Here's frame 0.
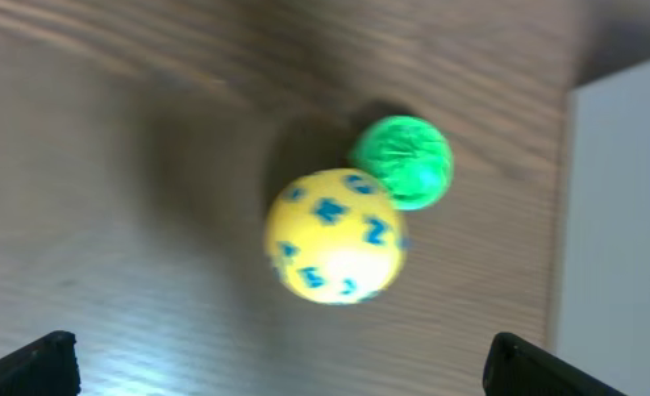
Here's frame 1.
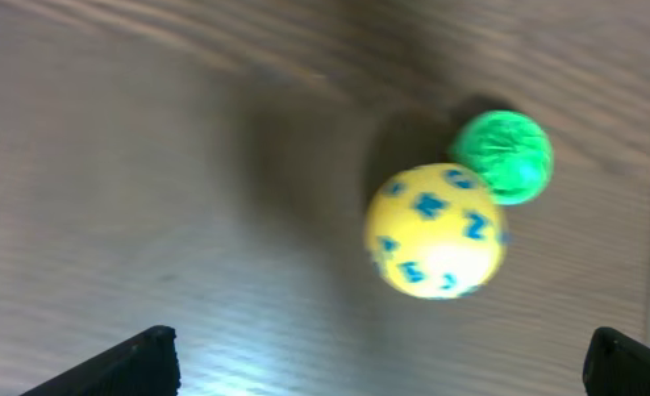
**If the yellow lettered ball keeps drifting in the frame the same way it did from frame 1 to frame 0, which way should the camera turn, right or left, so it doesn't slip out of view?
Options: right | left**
left

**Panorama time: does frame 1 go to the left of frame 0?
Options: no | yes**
yes

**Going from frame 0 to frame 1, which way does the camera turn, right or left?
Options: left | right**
left

